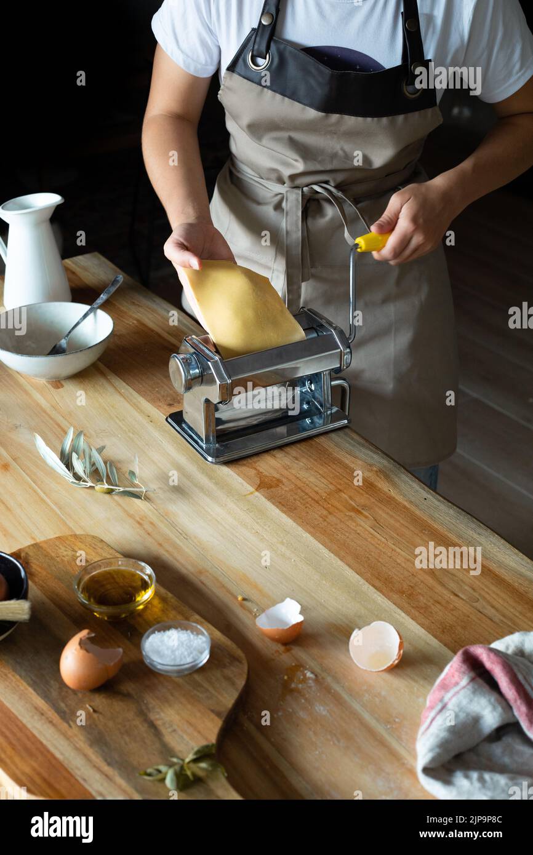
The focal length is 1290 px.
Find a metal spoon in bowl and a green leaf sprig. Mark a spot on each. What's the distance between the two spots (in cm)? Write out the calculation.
Metal spoon in bowl: pixel (89, 311), depth ≈ 156.6 cm
Green leaf sprig: pixel (88, 464), depth ≈ 136.7 cm
Gap in the image plane ≈ 18.2 cm
Depth gap = 156.6 − 136.7 = 19.9 cm
Distance = √(gap in the image plane² + depth gap²) = √(18.2² + 19.9²) = 27.0 cm
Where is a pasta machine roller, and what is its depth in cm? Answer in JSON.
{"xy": [264, 388], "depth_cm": 141.4}
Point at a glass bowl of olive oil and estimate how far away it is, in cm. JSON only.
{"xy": [114, 587], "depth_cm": 122.4}
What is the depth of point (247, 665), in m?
1.17
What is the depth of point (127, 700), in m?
1.14
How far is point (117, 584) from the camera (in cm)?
122.6
